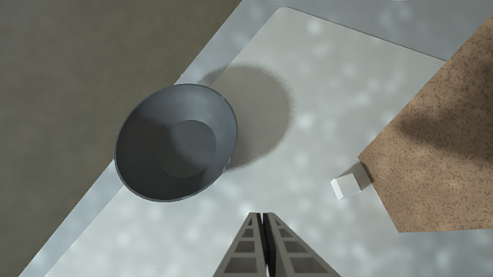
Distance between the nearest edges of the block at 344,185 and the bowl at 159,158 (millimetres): 107 millimeters
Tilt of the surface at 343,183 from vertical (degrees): 90 deg
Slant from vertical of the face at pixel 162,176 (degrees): 51 deg
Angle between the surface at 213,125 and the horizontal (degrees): 38 deg
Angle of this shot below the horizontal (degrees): 65 deg
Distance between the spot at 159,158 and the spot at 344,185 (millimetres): 219 millimeters
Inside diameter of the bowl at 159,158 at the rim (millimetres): 141 millimeters
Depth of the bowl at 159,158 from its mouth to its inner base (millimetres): 34 millimeters
